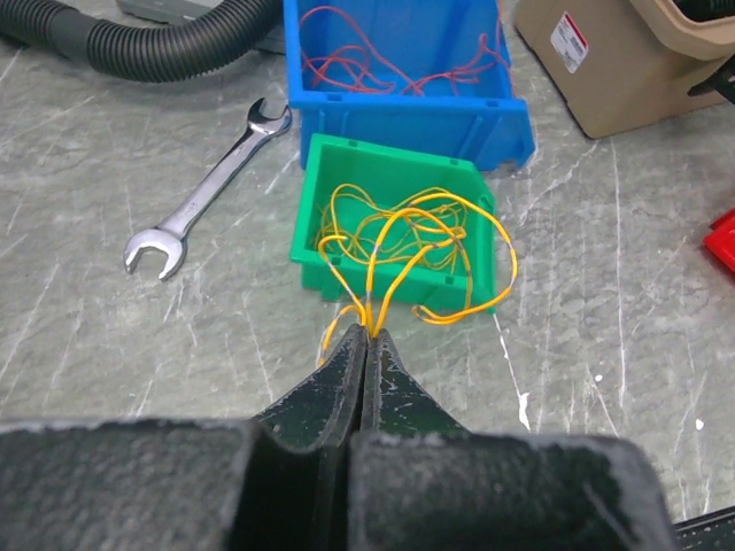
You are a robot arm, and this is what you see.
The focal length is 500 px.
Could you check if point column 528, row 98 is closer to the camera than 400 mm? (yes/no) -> no
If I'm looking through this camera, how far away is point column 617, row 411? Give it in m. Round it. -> 0.44 m
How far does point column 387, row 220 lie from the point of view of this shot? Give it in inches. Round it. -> 18 in
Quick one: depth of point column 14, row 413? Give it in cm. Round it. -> 38 cm
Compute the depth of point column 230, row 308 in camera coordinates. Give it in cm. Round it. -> 43 cm
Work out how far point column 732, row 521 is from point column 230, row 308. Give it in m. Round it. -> 0.48 m
